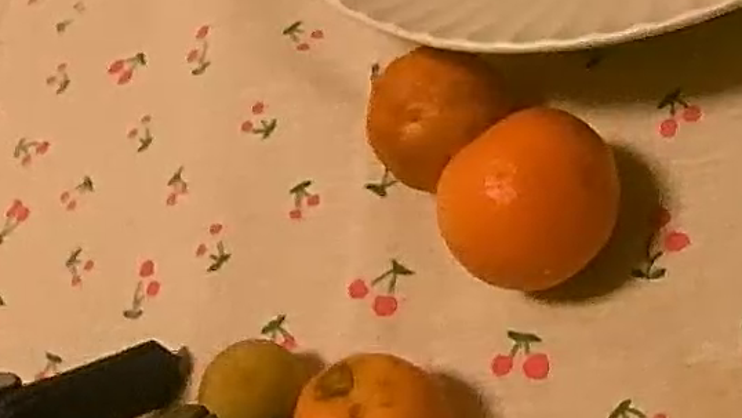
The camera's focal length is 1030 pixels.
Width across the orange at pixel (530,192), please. 42mm
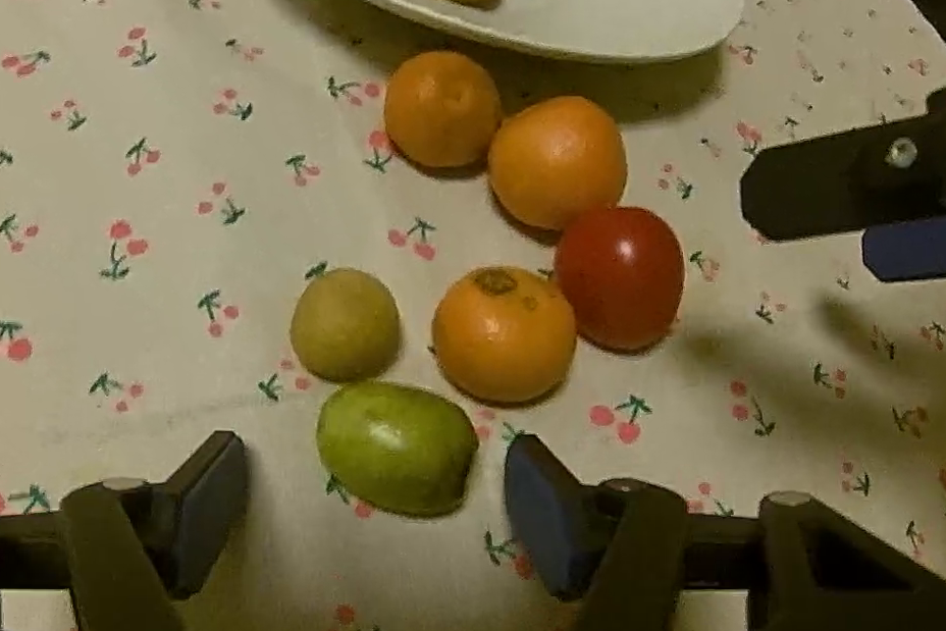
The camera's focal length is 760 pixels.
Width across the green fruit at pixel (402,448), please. 34mm
